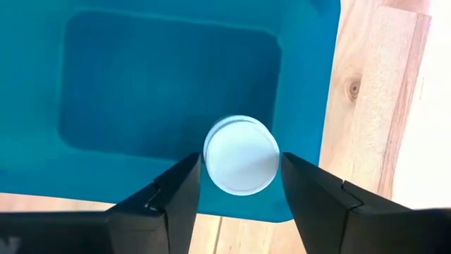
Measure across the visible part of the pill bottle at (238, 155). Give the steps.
True span ≈ 3.3 cm
Endpoints: (208, 171), (274, 138)
Span in the image = sqrt((274 - 208)^2 + (171 - 138)^2) = 74 px
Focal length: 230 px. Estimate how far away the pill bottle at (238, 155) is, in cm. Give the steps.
Depth = focal length * true span / span in the image = 230 * 3.3 / 74 = 10.3 cm
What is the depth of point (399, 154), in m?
0.18
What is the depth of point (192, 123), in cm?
17.8
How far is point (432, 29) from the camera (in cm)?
17.9
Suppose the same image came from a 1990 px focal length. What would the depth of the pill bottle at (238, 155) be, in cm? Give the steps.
Depth = focal length * true span / span in the image = 1990 * 3.3 / 74 = 88.7 cm
